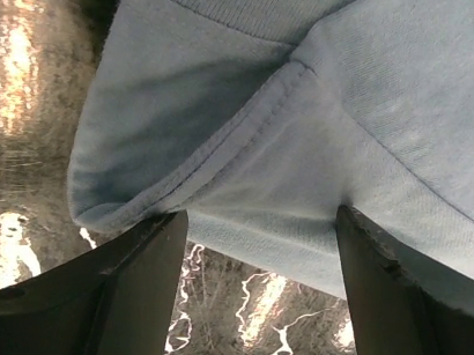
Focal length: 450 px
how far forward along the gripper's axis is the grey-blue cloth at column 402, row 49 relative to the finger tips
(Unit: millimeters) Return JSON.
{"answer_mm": 20}

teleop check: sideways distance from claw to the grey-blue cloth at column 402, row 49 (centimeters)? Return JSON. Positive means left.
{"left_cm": -4.0}

